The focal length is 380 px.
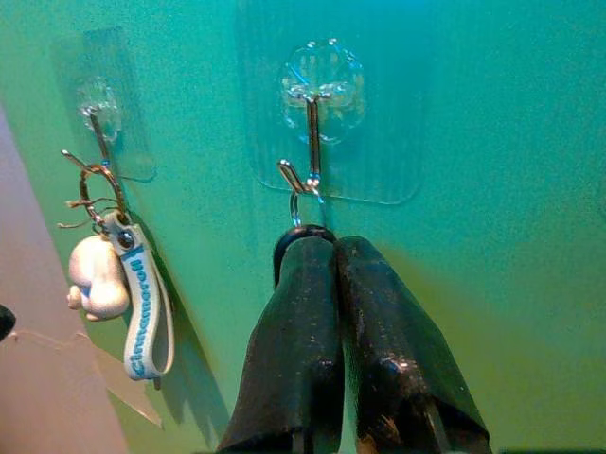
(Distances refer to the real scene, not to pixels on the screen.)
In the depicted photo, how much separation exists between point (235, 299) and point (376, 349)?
3.53 inches

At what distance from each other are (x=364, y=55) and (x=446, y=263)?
0.054 metres

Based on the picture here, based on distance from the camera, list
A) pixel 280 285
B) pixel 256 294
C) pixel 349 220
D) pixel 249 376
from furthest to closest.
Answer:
pixel 256 294 > pixel 349 220 > pixel 280 285 > pixel 249 376

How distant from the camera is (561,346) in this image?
0.092 metres

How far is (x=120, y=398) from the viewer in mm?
242

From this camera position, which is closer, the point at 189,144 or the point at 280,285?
the point at 280,285

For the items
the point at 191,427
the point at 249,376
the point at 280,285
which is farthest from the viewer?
the point at 191,427

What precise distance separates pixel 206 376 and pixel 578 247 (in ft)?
0.501

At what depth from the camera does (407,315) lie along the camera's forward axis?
0.071 metres

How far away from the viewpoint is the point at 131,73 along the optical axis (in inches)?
5.14

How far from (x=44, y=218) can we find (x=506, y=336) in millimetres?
227

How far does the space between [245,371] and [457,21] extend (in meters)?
0.078

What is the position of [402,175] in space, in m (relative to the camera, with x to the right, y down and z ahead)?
(0.024, -0.012, 0.094)

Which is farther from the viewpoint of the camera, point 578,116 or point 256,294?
point 256,294

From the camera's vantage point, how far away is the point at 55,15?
0.459 ft

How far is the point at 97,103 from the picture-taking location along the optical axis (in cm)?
14.5

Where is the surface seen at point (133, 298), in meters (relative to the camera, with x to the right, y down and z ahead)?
(-0.068, 0.030, 0.153)

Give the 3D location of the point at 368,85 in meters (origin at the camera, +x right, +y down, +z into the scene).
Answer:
(0.015, -0.032, 0.091)

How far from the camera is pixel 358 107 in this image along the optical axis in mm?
94

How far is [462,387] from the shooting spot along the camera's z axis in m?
0.061

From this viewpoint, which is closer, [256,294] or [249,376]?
[249,376]

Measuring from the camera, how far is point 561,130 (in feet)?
0.247

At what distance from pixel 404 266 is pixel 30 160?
189 mm
